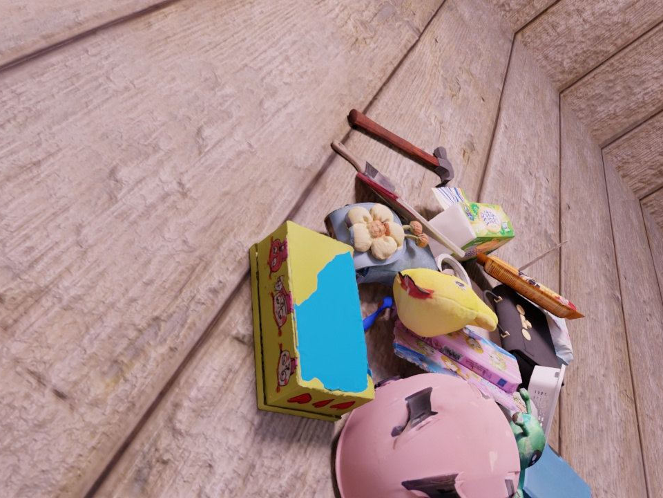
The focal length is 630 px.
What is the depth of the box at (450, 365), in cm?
95.4
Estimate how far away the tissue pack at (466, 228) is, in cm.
122.5
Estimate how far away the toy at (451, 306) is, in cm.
91.8
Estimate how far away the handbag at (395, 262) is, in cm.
95.4
